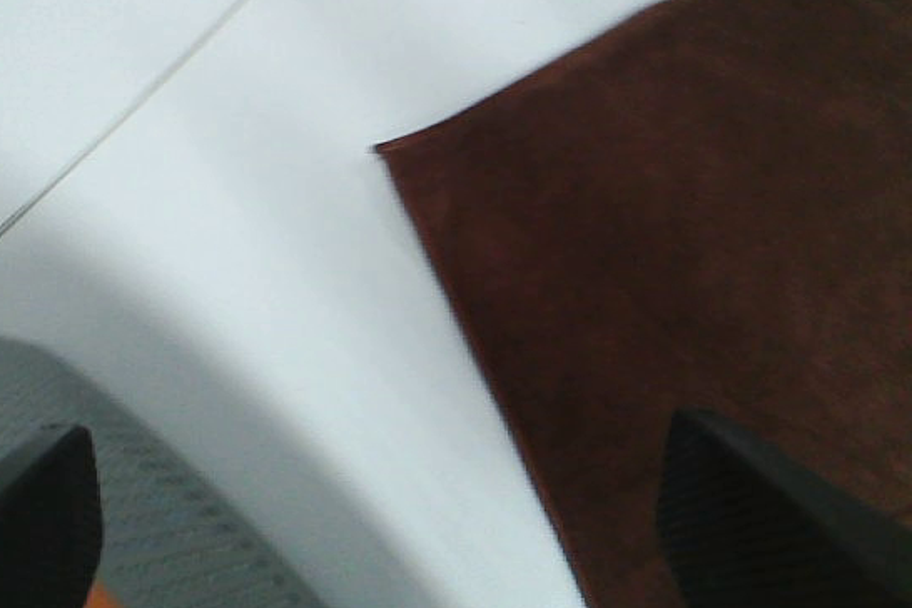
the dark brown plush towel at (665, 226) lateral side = right
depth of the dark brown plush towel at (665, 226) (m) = 0.376
